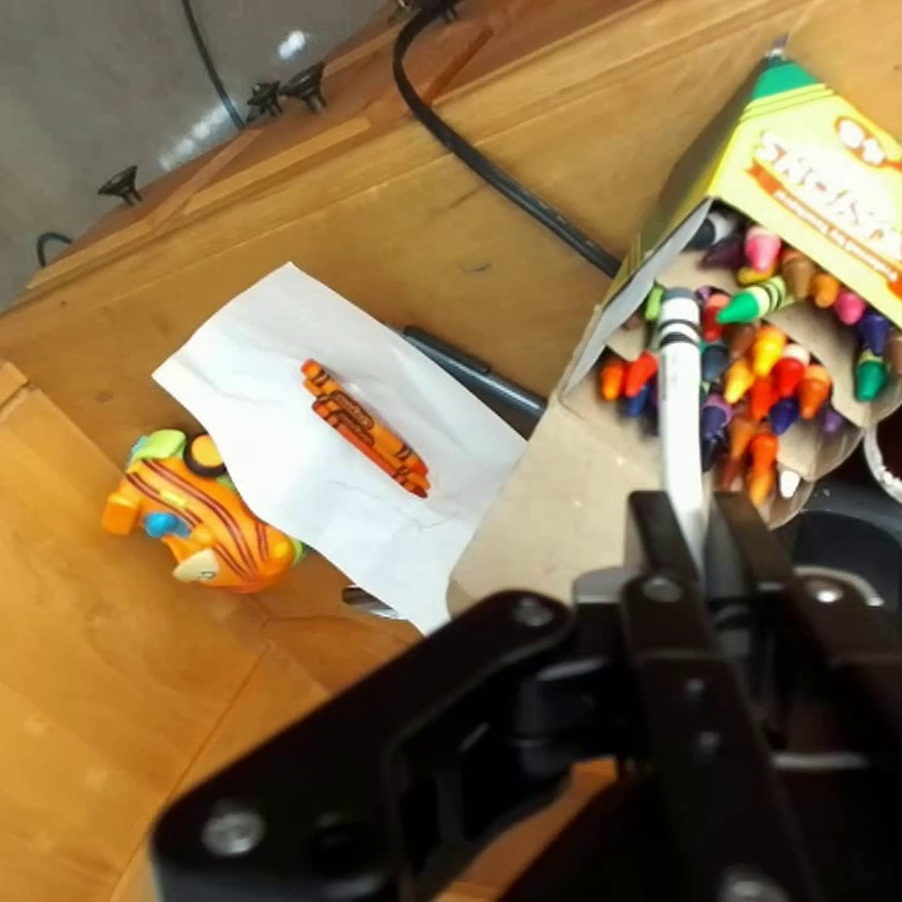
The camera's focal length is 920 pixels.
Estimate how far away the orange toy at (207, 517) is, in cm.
55.3
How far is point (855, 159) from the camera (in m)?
0.275
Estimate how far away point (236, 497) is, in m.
0.566
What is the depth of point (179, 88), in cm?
140.2
